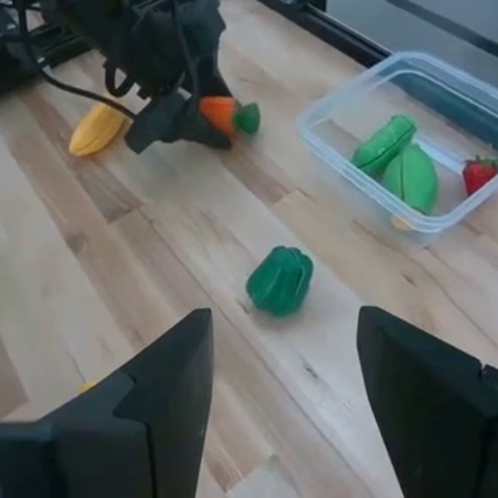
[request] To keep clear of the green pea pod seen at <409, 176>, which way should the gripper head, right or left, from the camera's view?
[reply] Left
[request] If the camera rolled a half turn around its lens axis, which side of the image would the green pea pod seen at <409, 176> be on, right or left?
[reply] Left
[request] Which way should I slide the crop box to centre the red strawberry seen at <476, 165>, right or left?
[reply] Right
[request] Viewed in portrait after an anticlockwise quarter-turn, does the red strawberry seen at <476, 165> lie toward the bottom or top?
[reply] Top
